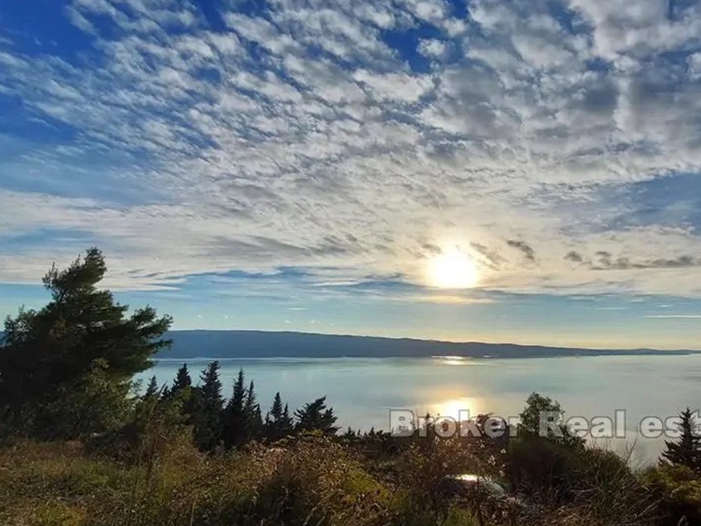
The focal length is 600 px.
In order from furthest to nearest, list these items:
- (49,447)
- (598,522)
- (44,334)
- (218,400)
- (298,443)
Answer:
(218,400)
(44,334)
(49,447)
(298,443)
(598,522)

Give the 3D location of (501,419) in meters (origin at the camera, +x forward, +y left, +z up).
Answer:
(10.68, -2.69, -2.80)

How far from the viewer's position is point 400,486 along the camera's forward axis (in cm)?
451

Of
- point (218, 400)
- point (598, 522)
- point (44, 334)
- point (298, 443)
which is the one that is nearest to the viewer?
point (598, 522)

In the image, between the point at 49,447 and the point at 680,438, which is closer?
the point at 49,447

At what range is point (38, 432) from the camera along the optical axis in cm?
1398

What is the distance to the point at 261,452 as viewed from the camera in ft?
15.6

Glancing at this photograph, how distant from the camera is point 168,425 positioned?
4141 millimetres

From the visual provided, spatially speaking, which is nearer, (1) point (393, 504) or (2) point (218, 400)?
(1) point (393, 504)

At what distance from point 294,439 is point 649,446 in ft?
14.9

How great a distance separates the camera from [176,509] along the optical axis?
11.5 feet

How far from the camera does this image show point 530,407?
12.6 metres

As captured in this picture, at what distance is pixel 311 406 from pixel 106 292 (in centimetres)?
1305

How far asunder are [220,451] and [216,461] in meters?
0.33

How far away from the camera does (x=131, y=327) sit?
62.8 ft

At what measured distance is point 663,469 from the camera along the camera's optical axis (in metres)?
9.90

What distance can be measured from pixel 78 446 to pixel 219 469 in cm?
660

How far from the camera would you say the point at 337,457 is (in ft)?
15.0

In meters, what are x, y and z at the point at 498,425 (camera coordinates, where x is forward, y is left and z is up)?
(10.20, -2.52, -2.78)

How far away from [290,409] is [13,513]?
3569 centimetres

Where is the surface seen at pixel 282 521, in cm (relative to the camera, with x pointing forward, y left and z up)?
(389, 45, -172)

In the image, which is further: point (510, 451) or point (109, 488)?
point (510, 451)

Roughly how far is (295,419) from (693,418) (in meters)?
18.4
